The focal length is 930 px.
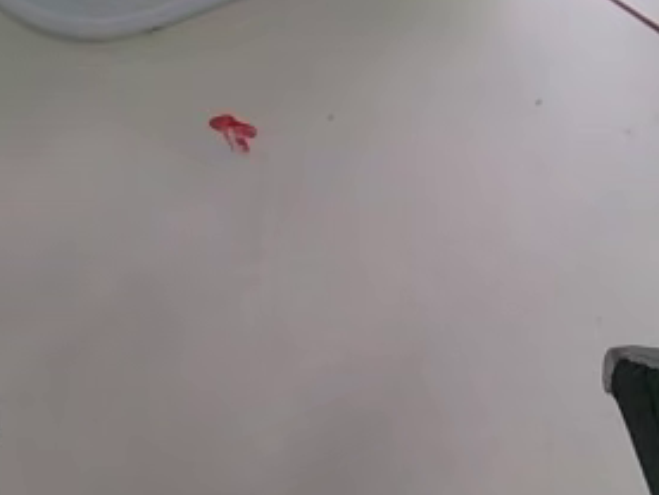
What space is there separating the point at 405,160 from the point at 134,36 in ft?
0.252

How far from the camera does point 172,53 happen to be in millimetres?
237

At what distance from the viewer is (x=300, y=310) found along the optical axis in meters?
0.197

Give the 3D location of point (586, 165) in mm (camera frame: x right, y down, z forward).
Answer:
(60, -19, 230)

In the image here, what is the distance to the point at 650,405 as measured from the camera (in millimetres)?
96

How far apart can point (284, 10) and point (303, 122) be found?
1.50 inches

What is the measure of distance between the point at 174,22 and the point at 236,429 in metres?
0.116

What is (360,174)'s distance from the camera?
0.220 m

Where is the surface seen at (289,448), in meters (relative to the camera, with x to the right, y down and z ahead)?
(-0.008, 0.038, 0.175)

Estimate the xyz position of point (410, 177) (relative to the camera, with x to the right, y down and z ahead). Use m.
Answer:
(0.018, -0.016, 0.221)

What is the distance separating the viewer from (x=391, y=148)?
0.742 ft

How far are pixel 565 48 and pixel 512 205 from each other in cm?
5.4

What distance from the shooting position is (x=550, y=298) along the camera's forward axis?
207 mm

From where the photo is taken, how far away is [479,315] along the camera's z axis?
0.201m

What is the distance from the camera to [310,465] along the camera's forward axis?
0.568ft

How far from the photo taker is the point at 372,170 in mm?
222
